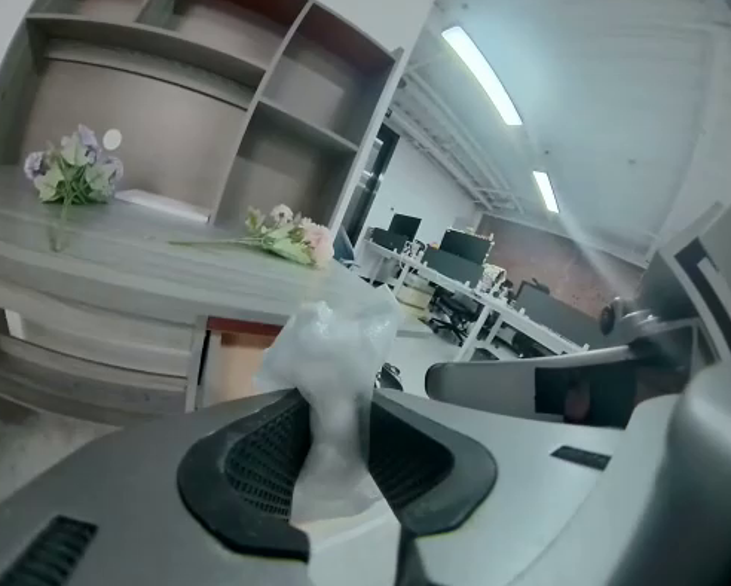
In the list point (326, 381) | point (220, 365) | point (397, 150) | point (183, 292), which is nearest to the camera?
point (326, 381)

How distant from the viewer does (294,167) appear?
0.522 m

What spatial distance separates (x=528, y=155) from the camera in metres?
2.527

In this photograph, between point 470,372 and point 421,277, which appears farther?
point 421,277

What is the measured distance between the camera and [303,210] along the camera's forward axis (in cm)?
58.6

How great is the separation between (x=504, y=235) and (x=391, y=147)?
331.4 centimetres

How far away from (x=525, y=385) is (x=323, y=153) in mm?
642

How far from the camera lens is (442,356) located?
2465 mm

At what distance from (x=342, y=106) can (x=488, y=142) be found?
11.428ft

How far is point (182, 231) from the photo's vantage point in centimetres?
26.0

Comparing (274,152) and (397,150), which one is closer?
(274,152)

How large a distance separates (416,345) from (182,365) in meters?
2.446

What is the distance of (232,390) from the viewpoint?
0.769 feet

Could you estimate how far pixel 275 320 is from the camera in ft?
0.594

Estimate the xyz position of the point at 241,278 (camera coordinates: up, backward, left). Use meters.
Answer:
(0.014, -0.212, 0.130)

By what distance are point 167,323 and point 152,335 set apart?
2.2 cm

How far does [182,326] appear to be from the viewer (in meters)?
0.174

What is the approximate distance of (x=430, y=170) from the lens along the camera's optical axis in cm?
410.8

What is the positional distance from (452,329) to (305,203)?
10.397 feet

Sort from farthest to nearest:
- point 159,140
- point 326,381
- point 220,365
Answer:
point 159,140 → point 220,365 → point 326,381

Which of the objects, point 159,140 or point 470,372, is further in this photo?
point 159,140

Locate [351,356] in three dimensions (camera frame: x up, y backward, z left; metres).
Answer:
(-0.030, -0.103, 0.006)

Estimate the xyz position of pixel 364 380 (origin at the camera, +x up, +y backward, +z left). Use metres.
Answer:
(-0.041, -0.102, 0.000)
